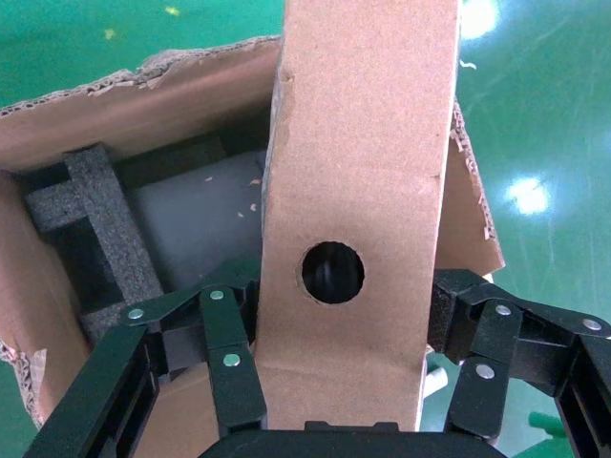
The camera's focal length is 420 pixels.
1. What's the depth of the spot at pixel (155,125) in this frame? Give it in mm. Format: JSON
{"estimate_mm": 410}
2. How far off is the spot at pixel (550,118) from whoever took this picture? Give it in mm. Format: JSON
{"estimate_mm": 674}
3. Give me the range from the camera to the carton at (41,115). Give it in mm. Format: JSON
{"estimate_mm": 294}
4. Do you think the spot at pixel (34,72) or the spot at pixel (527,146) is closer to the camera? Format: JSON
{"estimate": "spot at pixel (34,72)"}
